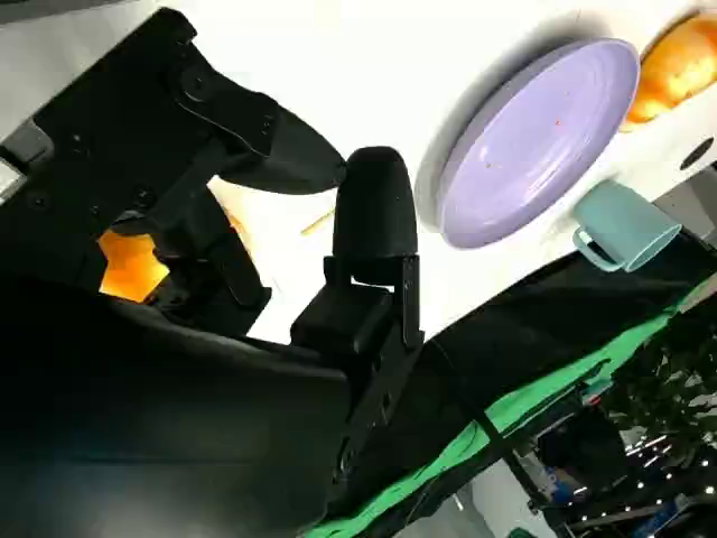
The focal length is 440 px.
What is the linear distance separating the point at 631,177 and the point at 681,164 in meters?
0.143

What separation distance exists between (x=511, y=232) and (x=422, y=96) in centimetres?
20.3

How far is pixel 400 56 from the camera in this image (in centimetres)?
23.7

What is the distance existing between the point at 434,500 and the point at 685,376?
123.04 inches

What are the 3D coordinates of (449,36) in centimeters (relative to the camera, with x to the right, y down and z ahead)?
(5.1, -13.2, 24.3)

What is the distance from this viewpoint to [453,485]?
117.5 centimetres

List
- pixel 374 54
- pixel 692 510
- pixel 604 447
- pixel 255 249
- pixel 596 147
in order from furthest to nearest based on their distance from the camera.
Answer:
pixel 692 510, pixel 604 447, pixel 596 147, pixel 255 249, pixel 374 54

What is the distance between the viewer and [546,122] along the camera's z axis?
0.360 m

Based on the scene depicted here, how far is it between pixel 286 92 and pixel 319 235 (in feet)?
0.383

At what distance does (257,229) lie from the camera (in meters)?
0.276

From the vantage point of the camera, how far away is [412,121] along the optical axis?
0.279m

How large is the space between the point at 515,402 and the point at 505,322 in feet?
0.594

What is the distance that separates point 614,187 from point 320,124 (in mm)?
432

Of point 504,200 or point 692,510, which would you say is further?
point 692,510

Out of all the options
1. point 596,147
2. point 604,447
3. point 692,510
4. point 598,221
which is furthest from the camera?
point 692,510

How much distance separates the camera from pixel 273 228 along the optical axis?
0.283m

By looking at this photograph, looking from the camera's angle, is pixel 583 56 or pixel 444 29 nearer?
pixel 444 29

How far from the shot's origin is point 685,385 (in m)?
3.298

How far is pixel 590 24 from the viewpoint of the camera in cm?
30.0

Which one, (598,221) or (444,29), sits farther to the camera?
(598,221)

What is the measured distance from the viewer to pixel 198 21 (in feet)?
0.571

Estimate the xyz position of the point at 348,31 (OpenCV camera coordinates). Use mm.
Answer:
(-5, -117, 210)

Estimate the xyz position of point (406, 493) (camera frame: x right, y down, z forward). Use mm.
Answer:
(101, 474, 937)
